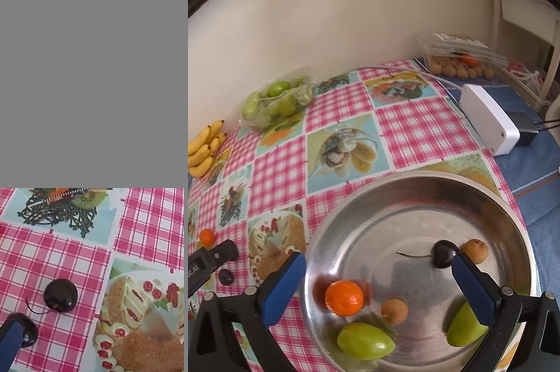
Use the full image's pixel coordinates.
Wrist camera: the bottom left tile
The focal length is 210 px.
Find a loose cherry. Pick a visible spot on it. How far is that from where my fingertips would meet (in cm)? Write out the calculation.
Where the fingertips would meet: at (102, 318), depth ≈ 13.1 cm
Loose cherry: at (61, 295), depth ≈ 15.9 cm
Forward = object depth − fingertip depth = 15.9 − 13.1 = 2.8 cm
Right of the fingertips ≈ -3.2 cm
Down from the fingertips ≈ -1.1 cm
Distance = √(forward² + right² + down²) = √(2.8² + (-3.2)² + (-1.1)²) = 4.4 cm
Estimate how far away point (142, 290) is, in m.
0.188
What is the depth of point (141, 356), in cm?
16.7
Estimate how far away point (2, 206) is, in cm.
20.3
